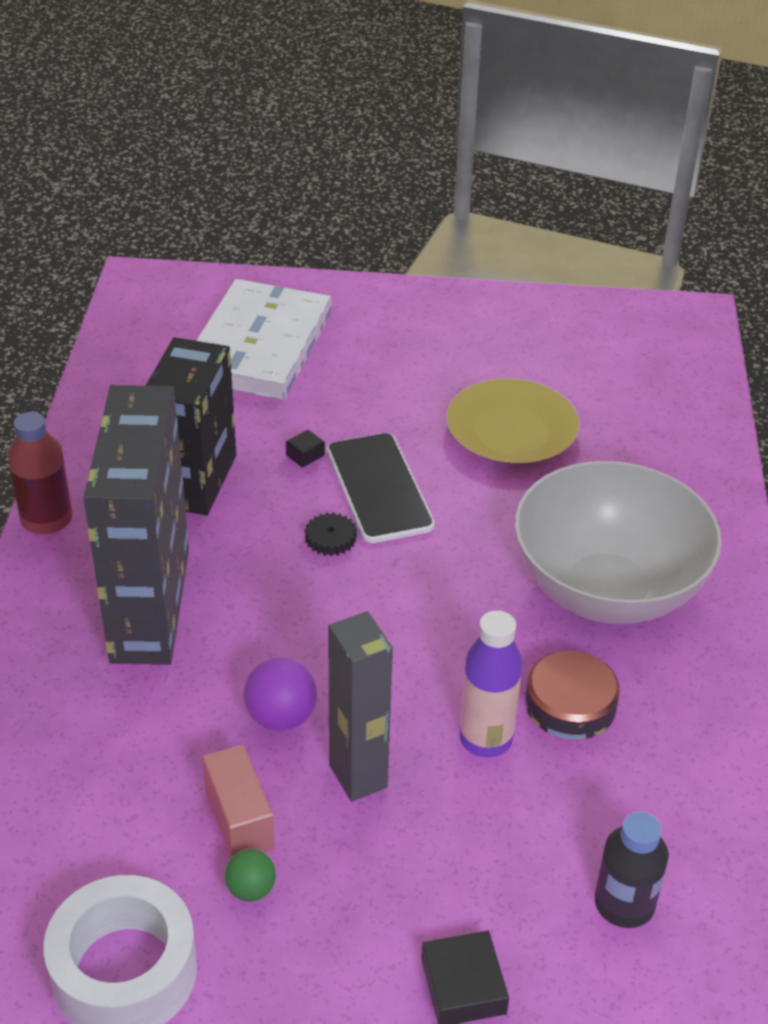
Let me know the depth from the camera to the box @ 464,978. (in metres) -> Approx. 1.17 m.
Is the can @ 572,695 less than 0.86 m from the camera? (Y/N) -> N.
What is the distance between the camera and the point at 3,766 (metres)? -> Approx. 1.34 m.
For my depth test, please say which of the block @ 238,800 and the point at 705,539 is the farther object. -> The point at 705,539.
